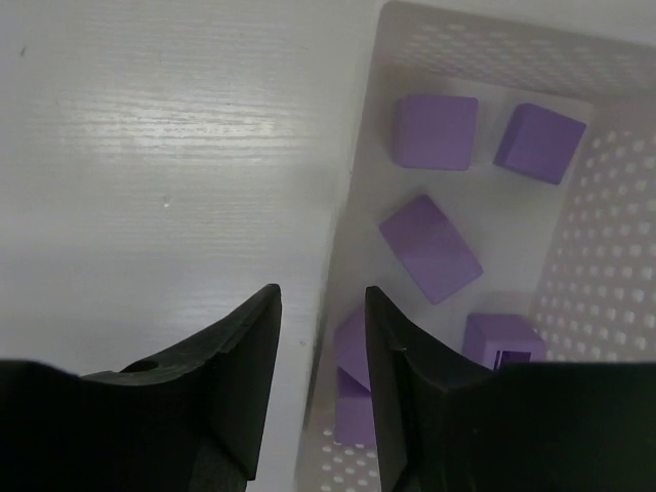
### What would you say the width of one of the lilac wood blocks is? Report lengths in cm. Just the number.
3.0

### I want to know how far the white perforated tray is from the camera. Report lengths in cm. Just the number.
17.3

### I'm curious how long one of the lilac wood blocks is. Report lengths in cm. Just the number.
5.0

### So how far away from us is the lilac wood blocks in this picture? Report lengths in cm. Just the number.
19.2

